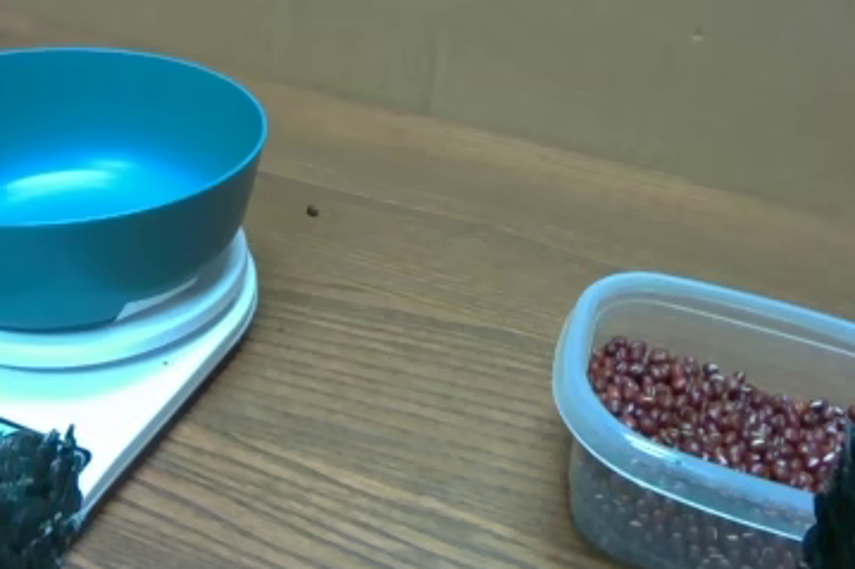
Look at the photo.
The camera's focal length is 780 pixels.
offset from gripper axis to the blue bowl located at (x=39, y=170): Left: 21.2 centimeters and down: 7.9 centimeters
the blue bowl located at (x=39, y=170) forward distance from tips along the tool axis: 28.3 centimeters
